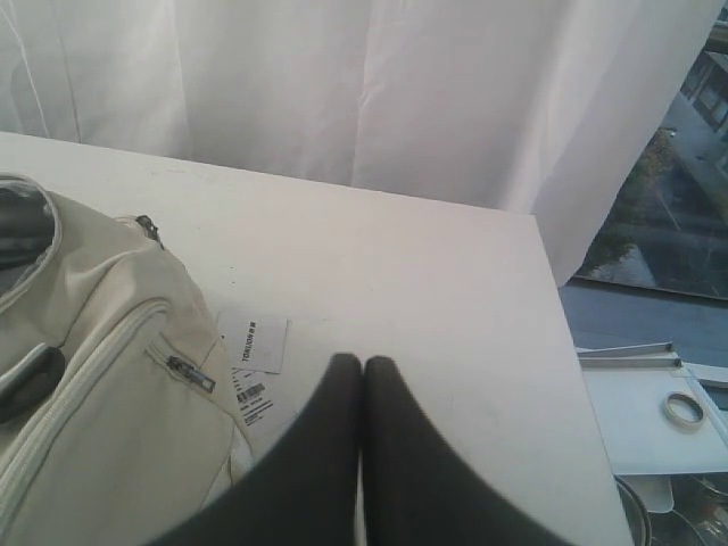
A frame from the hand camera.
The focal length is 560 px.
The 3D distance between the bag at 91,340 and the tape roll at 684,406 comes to 141.9cm.
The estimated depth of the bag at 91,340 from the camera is 30.7cm.
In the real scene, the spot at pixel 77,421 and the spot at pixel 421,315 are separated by 39.2cm, point to point.
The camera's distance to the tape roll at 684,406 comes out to 134.5cm.
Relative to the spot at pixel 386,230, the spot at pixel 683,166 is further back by 166.1cm.
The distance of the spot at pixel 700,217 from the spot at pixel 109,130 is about 206.4cm.
